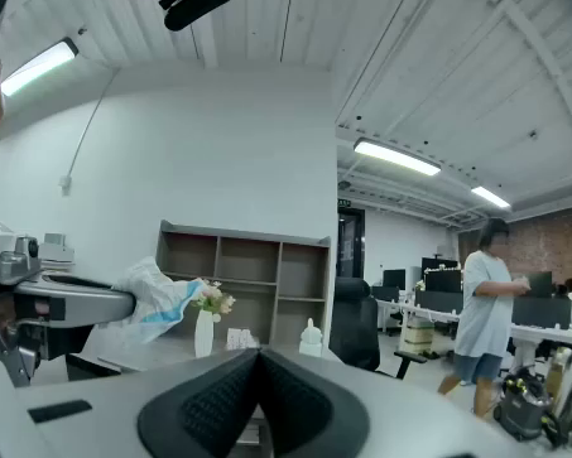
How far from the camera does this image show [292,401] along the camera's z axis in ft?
0.200

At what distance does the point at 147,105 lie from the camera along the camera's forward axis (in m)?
1.108

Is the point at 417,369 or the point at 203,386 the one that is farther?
the point at 417,369

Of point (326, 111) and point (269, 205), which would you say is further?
point (326, 111)

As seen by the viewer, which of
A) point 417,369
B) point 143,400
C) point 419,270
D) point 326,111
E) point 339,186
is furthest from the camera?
point 419,270

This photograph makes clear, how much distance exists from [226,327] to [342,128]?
2.516 metres

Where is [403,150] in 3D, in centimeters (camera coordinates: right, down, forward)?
(130.6, -88.8, 195.9)

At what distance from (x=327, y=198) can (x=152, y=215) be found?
105.7 centimetres

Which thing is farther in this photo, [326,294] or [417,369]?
[417,369]

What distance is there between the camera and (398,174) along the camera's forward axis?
10.279ft

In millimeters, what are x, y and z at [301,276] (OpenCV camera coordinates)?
(88, 267, 1046)

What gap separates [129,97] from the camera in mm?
1100

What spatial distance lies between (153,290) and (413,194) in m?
4.312

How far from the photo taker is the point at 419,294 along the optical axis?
250.9cm

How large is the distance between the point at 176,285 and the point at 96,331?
3.888 ft

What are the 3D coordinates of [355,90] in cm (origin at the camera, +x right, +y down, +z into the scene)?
(73.2, -142.4, 174.9)

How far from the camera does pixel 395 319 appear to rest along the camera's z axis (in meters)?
3.849

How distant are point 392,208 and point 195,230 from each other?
14.350 feet

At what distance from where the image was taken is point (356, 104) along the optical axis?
193.5 cm

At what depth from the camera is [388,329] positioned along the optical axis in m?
3.870

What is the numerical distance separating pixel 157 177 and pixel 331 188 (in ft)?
3.546

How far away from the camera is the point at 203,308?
0.651 m

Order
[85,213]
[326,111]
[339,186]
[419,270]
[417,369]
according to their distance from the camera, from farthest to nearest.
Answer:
[419,270]
[339,186]
[417,369]
[326,111]
[85,213]
